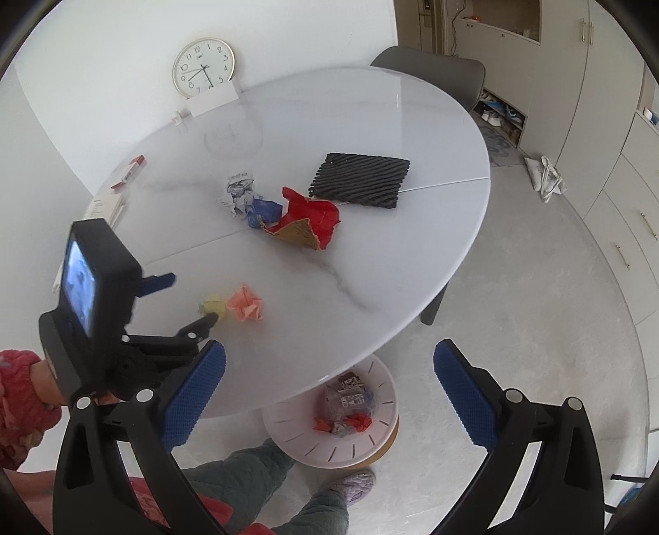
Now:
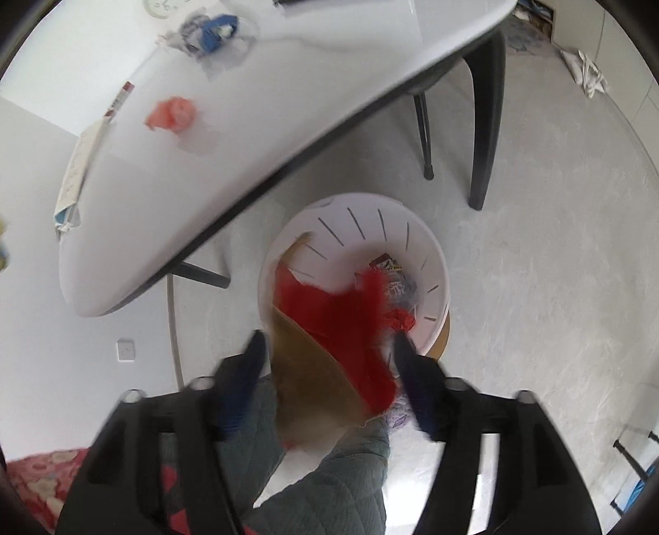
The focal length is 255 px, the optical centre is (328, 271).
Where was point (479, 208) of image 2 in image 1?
[430, 323]
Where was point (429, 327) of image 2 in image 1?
[383, 429]
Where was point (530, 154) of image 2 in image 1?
[481, 271]
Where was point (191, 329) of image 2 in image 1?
hidden
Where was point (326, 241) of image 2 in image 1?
hidden
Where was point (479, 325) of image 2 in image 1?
[424, 419]
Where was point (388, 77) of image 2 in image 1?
[385, 338]
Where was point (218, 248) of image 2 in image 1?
hidden
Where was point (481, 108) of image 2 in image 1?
hidden
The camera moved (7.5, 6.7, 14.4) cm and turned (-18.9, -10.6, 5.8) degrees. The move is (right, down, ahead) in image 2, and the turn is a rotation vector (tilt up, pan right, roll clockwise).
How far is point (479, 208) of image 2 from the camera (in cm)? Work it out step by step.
Same point in image 1: (430, 323)
Lens distortion: too large to triangulate
Depth by eye ~ 72.0 cm
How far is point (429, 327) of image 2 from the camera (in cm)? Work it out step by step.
Same point in image 1: (383, 429)
Lens distortion: too large to triangulate
Depth by eye ~ 30.4 cm
